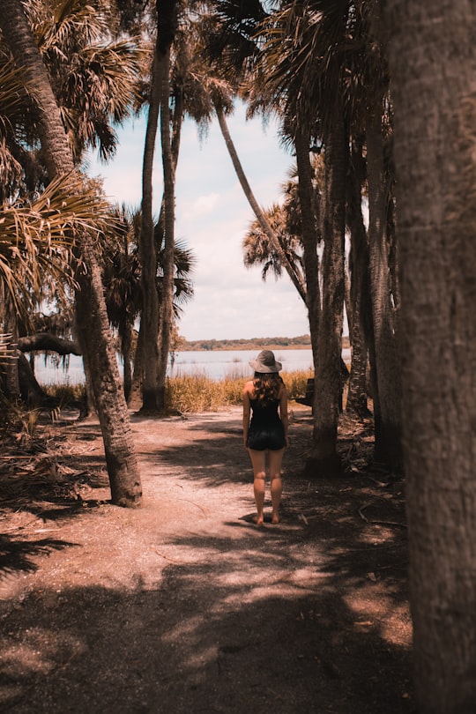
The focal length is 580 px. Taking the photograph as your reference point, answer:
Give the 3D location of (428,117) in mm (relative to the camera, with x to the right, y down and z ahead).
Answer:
(682, -856, 2082)

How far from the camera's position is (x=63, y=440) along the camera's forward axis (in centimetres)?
1068

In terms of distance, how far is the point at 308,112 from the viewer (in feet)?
23.2

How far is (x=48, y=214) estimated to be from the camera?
4668mm

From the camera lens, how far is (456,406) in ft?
6.86

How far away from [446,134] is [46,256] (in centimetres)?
337

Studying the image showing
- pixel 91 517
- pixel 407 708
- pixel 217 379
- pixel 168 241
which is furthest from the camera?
pixel 217 379

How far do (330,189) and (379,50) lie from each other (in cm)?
256

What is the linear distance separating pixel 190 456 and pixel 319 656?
6.59 metres

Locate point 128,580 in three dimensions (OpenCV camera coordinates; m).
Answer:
(-0.84, 1.71, 4.45)

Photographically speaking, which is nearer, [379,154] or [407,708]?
[407,708]

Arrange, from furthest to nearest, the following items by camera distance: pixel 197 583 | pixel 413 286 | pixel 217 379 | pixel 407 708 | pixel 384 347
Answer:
pixel 217 379, pixel 384 347, pixel 197 583, pixel 407 708, pixel 413 286

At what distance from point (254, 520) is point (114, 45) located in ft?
29.7

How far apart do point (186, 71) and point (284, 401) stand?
48.7 ft

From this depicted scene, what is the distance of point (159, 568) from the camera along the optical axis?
469 centimetres

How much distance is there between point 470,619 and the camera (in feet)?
7.09

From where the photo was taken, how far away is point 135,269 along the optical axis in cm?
2142

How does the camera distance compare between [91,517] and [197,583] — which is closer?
[197,583]

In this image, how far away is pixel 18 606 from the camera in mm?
3938

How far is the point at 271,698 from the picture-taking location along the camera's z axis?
9.41 feet

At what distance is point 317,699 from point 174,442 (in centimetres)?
844

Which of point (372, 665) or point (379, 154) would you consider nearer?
point (372, 665)

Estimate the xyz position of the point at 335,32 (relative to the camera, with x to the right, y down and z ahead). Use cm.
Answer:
(108, -359, 643)
